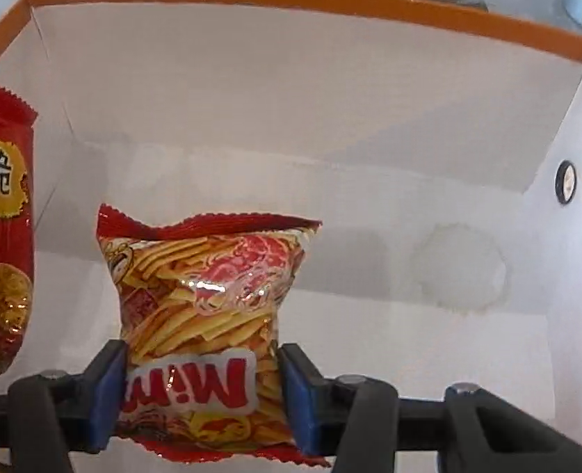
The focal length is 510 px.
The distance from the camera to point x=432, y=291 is 25.5 centimetres.
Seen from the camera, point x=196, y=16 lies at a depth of 22.5 centimetres.
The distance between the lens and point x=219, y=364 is 12.1 centimetres.
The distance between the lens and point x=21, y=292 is 16.0 centimetres.
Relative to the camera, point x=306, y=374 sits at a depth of 10.8 centimetres.
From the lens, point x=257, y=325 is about 12.7 centimetres away.
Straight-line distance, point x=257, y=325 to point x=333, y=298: 12.7 centimetres.
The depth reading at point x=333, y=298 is 25.0 centimetres.
